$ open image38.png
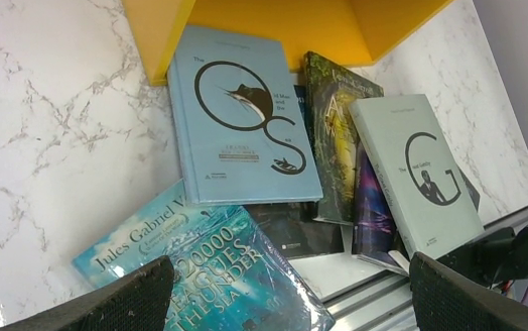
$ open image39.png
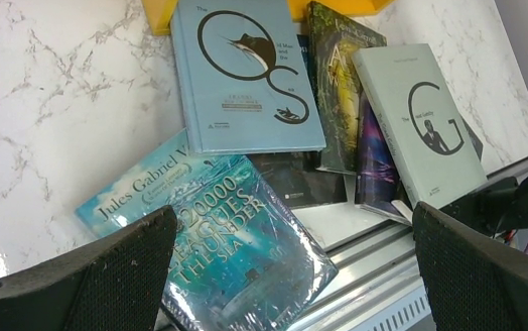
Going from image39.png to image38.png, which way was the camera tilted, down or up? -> up
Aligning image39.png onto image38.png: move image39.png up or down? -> down
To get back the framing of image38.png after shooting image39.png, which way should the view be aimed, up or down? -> up
